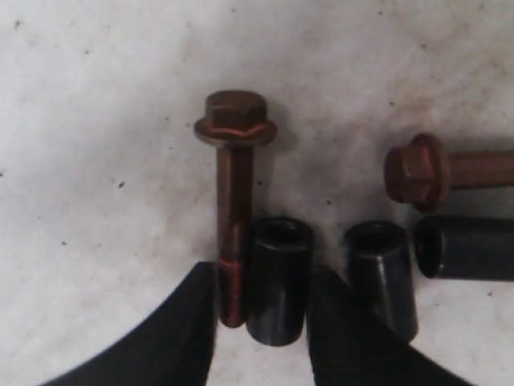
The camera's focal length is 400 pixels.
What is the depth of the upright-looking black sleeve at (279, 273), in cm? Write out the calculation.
Actual size ≈ 3.7 cm
Edge pixels: (276, 346), (283, 217)
Size in the image = sqrt((283 - 276)^2 + (346 - 217)^2) = 129 px
Distance = focal length * actual size / size in the image = 400 * 3.7 / 129 = 11.5 cm
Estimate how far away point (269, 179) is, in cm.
11.4
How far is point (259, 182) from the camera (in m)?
0.115
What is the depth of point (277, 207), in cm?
11.8
